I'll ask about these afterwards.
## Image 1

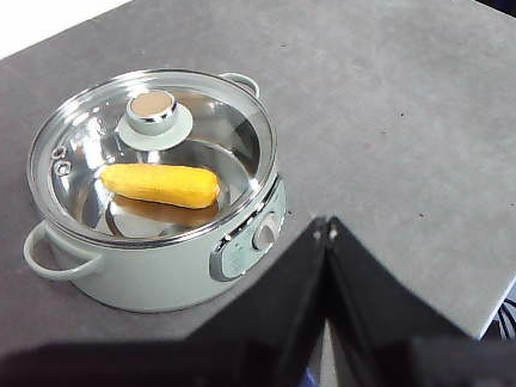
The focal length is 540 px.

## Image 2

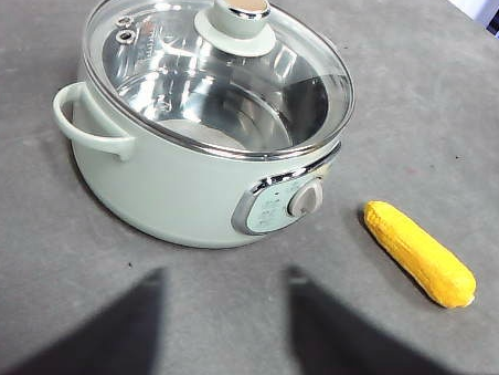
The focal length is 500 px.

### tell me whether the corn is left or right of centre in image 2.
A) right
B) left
A

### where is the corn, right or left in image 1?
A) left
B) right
A

